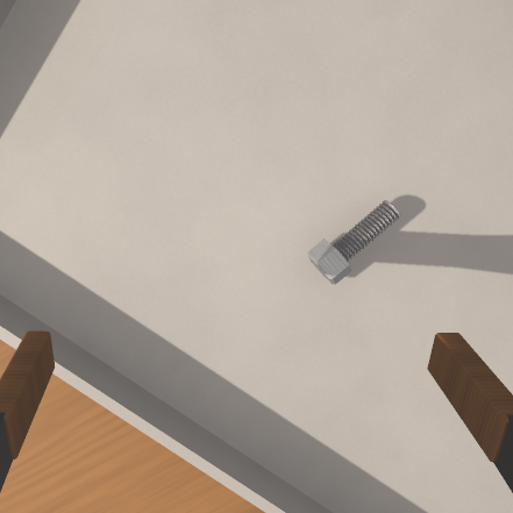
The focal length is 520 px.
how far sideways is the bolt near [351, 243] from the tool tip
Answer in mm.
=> right 41 mm
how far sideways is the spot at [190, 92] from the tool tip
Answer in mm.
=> left 12 mm
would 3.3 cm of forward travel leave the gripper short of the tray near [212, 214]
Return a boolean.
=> true
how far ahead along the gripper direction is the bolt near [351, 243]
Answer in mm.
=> 63 mm
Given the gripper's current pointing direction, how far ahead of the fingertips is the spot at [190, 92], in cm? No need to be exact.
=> 9 cm
